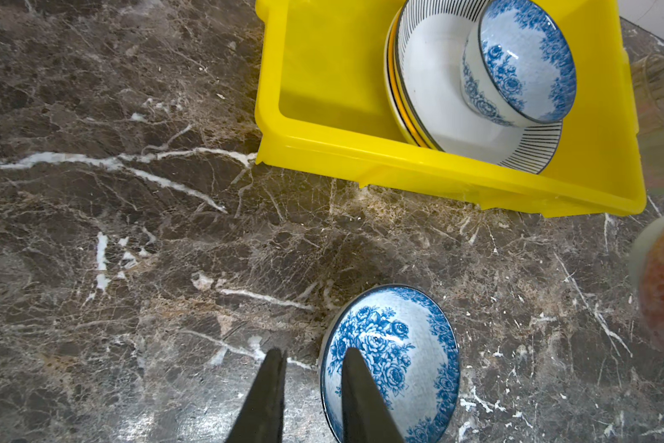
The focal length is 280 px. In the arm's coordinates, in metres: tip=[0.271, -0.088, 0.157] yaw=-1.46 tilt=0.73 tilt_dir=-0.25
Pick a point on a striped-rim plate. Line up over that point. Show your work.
Striped-rim plate: pixel (432, 96)
Spot straight below the gripper: (252, 310)
Gap right in the image ≈ 0.166 m
Gap up in the image ≈ 0.190 m
Image right, in the arm's axes = (cos(yaw), sin(yaw)) = (cos(-1.46), sin(-1.46)) = (0.111, -0.994)
Image up, in the arm's axes = (-sin(yaw), cos(yaw)) = (0.994, 0.111)
Move = gap right · image right + gap up · image up = 0.166 · (0.111, -0.994) + 0.190 · (0.994, 0.111) = (0.207, -0.144) m
Target = tip + move = (0.271, -0.088) + (0.207, -0.144) = (0.478, -0.232) m
Length of the move = √(0.207² + (-0.144)²) = 0.252 m
Lined up already (within 0.02 m)? 0.252 ≥ 0.02, so no
